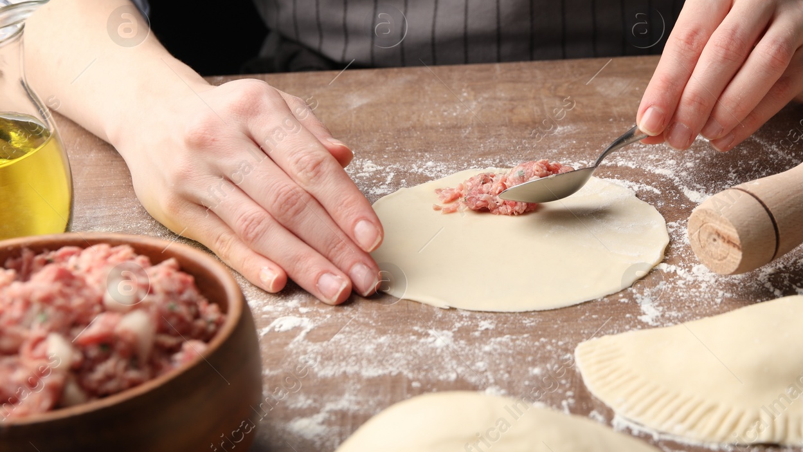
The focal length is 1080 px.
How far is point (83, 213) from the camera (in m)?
0.517
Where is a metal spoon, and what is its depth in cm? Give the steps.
Position in the image: (566, 179)
Edges: (504, 199), (645, 134)
Span in pixels = √((645 - 504)² + (199 - 134)²) = 155 px
True span ≈ 7.4 cm
Depth = focal length × true span / span in pixels = 1080 × 7.4 / 155 = 51.6 cm
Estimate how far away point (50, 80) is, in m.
0.567
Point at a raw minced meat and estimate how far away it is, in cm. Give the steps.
Position in the image: (494, 187)
Edges: (433, 208), (570, 167)
Span in pixels = √((570 - 433)² + (208 - 167)²) = 143 px
True span ≈ 6.9 cm
Depth = focal length × true span / span in pixels = 1080 × 6.9 / 143 = 52.1 cm
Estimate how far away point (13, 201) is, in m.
0.430
